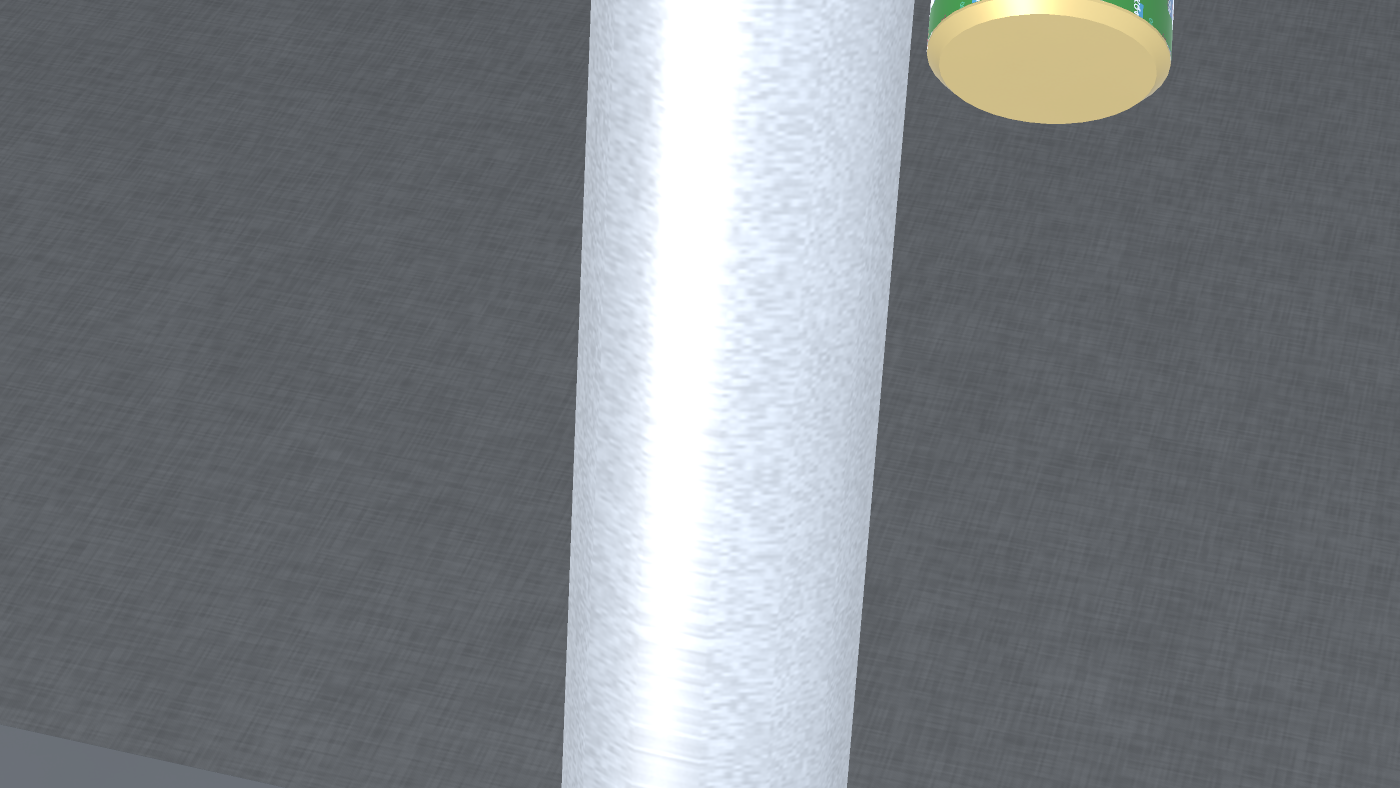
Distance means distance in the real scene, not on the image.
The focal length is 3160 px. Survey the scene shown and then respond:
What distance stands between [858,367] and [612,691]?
68mm

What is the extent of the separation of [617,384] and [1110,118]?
7.190 ft

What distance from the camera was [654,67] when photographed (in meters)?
0.457

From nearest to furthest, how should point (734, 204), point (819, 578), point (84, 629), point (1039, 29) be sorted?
point (734, 204) → point (819, 578) → point (1039, 29) → point (84, 629)

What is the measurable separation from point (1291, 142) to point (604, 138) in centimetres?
220.1

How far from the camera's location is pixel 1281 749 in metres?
2.041

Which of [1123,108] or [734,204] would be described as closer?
[734,204]

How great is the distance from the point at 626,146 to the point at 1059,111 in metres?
0.534

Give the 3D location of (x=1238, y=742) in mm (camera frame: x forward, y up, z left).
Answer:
(2045, -226, -349)

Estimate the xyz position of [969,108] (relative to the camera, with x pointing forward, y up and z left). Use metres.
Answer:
(2.644, 0.239, -0.226)

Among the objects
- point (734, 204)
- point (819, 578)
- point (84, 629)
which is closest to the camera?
point (734, 204)

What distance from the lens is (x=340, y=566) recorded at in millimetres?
2176

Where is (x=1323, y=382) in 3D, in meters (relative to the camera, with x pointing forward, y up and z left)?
(2.350, 0.009, -0.464)

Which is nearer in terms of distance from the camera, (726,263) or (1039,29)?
(726,263)

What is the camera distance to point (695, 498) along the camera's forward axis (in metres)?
0.484

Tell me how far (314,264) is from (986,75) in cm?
154.1

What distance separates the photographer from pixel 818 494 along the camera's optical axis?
1.602 feet

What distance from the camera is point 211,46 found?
271.3 cm

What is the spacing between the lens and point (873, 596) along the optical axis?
2.155 m

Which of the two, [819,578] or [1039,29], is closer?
[819,578]

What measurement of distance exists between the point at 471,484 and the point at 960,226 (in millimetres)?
493

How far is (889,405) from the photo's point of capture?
7.623 feet

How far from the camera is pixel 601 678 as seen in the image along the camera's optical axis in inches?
19.99
